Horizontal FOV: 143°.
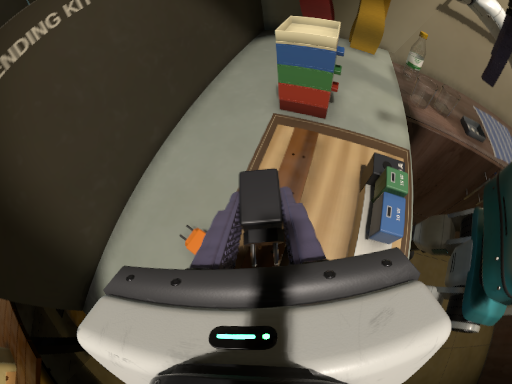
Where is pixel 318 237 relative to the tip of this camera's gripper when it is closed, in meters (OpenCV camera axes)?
(0.090, 0.062, 0.094)

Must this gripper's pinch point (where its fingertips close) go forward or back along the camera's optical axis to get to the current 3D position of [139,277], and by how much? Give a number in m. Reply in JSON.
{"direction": "back", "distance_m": 0.134}

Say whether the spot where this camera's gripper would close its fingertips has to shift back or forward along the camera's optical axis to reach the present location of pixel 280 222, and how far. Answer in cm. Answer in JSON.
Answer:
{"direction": "back", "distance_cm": 4.7}

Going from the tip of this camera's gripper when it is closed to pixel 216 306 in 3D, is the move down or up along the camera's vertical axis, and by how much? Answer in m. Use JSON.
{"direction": "down", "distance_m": 0.030}

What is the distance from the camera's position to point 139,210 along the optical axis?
0.38 meters

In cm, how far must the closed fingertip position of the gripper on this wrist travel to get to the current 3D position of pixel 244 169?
19.0

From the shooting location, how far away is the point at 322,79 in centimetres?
34.0

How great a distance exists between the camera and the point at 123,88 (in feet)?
0.96

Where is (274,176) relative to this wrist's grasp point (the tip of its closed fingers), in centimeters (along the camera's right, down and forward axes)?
(1.0, -2.2, -3.0)

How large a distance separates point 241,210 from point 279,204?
3.1 centimetres

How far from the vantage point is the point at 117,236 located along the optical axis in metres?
0.35

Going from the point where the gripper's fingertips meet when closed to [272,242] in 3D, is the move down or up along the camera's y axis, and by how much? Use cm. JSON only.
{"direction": "down", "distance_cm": 3.4}

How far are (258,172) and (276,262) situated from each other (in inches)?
3.13

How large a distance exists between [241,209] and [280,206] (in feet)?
0.10

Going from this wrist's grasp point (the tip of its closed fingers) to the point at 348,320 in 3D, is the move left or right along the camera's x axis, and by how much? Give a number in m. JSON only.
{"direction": "right", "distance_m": 0.020}

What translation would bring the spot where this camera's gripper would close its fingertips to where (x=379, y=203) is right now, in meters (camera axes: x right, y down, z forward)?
(0.156, 0.007, 0.028)

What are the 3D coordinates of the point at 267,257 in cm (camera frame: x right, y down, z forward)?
(1.6, 9.2, 27.7)

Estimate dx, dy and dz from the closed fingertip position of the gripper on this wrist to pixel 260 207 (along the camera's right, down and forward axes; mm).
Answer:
(-3, 4, -41)

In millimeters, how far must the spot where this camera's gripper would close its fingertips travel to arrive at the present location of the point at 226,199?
167

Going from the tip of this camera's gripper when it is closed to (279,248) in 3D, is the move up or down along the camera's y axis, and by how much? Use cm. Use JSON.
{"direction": "down", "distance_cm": 7.1}
